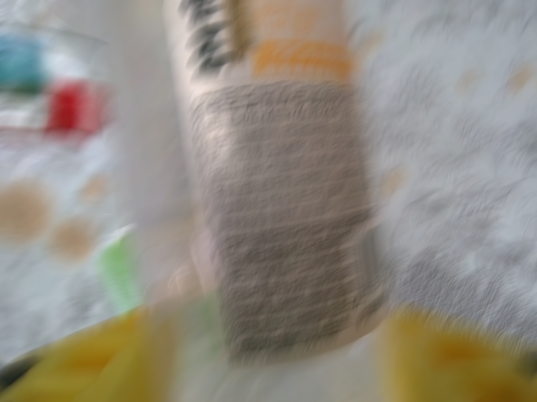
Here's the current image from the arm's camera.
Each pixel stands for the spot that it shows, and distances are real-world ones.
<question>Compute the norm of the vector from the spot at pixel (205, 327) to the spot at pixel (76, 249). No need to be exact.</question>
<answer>approximately 20 centimeters</answer>
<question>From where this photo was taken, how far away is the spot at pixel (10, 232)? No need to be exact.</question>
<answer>approximately 22 centimeters</answer>
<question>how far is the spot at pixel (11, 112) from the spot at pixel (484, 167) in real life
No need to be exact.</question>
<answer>approximately 32 centimeters</answer>
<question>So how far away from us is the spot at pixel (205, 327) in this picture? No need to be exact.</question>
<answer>approximately 5 centimeters</answer>
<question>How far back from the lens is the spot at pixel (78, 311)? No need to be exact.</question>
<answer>approximately 21 centimeters</answer>
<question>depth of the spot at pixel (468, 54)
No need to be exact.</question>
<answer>approximately 25 centimeters</answer>
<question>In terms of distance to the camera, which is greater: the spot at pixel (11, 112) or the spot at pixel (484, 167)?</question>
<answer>the spot at pixel (484, 167)</answer>
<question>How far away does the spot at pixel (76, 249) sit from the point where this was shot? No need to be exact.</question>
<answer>approximately 22 centimeters</answer>
